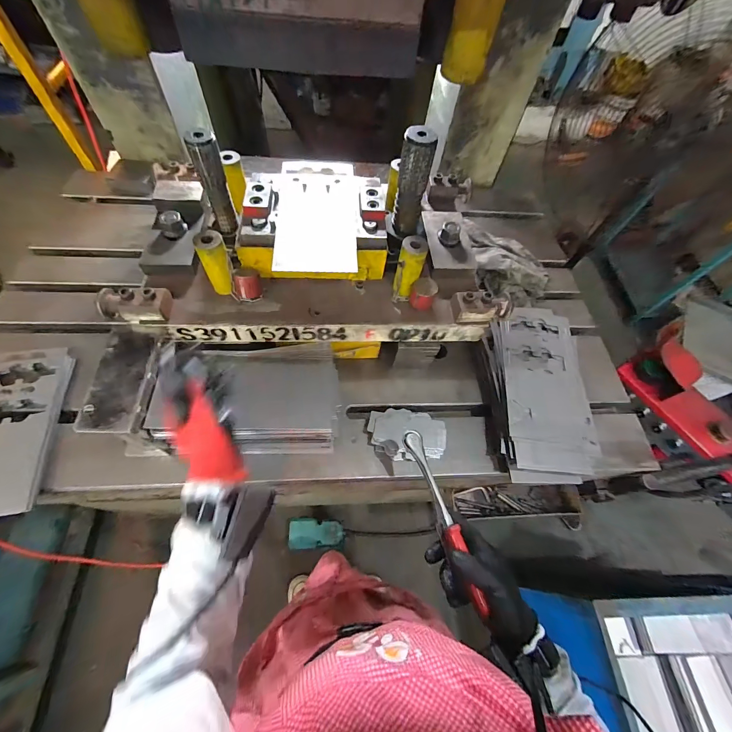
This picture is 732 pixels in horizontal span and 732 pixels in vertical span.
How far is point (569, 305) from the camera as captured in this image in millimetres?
778

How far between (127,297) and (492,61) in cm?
87.2

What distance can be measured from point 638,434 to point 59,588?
1739mm

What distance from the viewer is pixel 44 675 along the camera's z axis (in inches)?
41.00

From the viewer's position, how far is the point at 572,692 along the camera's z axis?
331 millimetres

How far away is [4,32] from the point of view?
0.737 meters

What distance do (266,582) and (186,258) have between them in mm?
1163

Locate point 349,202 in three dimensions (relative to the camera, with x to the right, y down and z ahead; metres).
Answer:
(-0.027, -0.267, 0.536)

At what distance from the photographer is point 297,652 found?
400mm

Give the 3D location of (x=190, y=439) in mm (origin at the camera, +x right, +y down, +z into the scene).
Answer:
(-182, 76, 341)

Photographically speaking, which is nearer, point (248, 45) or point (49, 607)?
point (248, 45)

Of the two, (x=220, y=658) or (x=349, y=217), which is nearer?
(x=220, y=658)

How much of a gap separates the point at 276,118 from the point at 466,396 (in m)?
2.225

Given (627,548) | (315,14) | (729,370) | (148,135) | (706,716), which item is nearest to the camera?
(315,14)

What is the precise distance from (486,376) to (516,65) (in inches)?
27.04

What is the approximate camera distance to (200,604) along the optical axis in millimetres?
311

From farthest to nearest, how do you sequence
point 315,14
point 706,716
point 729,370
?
point 729,370 > point 706,716 > point 315,14

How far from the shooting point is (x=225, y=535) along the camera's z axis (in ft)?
1.057

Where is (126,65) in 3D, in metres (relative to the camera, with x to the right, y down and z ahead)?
(-0.495, -0.621, 0.681)

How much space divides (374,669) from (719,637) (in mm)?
1405

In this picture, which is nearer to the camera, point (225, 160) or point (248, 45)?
point (248, 45)

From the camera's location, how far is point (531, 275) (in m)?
0.727

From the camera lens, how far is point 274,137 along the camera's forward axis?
209.4 centimetres
